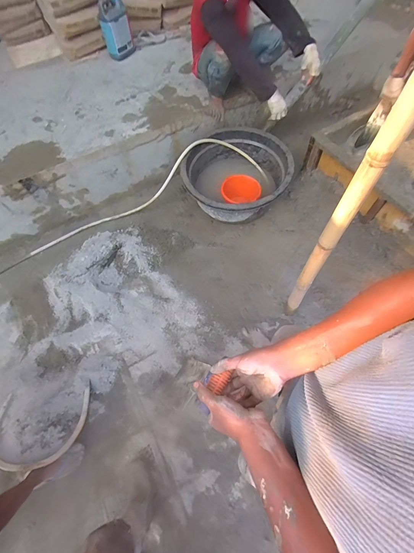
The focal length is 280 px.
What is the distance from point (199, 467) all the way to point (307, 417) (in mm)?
1132

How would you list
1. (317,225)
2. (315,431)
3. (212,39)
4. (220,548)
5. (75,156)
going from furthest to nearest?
1. (317,225)
2. (75,156)
3. (212,39)
4. (220,548)
5. (315,431)

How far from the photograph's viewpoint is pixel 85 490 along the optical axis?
1.278 meters

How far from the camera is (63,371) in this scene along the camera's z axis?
1429 mm

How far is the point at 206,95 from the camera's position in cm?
170.3

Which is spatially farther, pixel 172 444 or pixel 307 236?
pixel 307 236

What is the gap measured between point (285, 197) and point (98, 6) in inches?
62.91

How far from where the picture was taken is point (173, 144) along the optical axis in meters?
1.758

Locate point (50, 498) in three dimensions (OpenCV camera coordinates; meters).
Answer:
(-0.709, 1.006, 1.258)

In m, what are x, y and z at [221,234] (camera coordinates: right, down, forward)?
(0.092, -0.272, 1.792)

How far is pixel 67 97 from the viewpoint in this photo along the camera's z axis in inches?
69.18

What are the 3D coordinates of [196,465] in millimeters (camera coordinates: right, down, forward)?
(-48, 869, 1280)

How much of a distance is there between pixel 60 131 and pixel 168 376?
4.980 feet

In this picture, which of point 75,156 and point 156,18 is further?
point 156,18

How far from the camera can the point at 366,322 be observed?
16.64 inches

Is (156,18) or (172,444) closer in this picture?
(172,444)

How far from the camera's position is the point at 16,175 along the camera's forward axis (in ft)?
4.866

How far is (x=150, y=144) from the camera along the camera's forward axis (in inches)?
67.03

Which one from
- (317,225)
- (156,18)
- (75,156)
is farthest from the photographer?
(156,18)

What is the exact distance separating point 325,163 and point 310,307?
2.856 feet

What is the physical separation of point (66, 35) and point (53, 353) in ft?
6.368

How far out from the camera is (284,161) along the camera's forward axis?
174.6cm

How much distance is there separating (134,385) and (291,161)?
4.994ft
